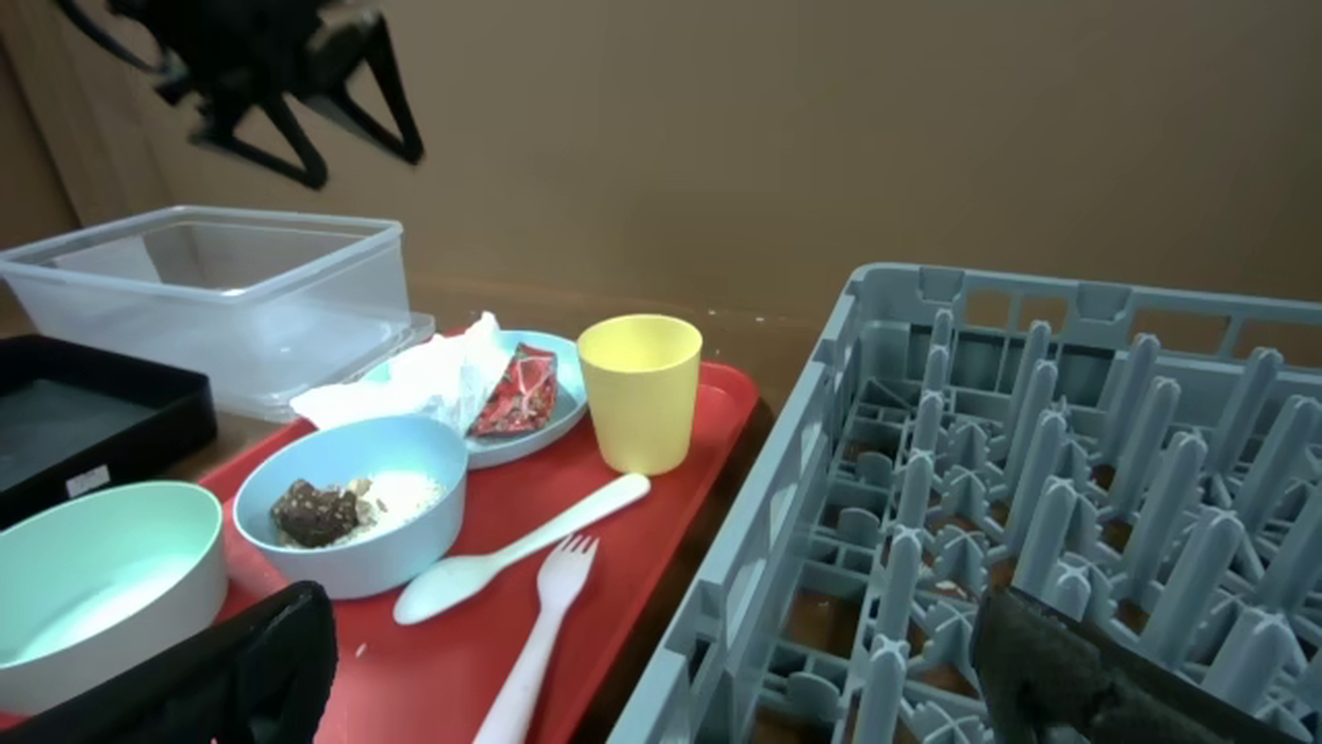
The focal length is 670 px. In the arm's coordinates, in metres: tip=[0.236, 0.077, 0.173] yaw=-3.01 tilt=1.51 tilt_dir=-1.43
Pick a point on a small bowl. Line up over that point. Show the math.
Small bowl: pixel (383, 548)
Going straight down, the gripper lands: below the picture
Gap right in the picture: about -0.138 m
Gap up in the picture: about 0.176 m
Picture right, in the arm's axes = (cos(yaw), sin(yaw)) = (cos(-3.01), sin(-3.01)) = (-0.991, -0.131)
Picture up, in the arm's axes = (-sin(yaw), cos(yaw)) = (0.131, -0.991)
Move = gap right * picture right + gap up * picture up = -0.138 * (-0.991, -0.131) + 0.176 * (0.131, -0.991) = (0.160, -0.156) m
Goal = tip + move = (0.236, 0.077) + (0.160, -0.156) = (0.396, -0.079) m
Distance to move = sqrt(0.160^2 + (-0.156)^2) = 0.223 m
Lined up to begin with (within 0.02 m)? 0.223 >= 0.02, so no
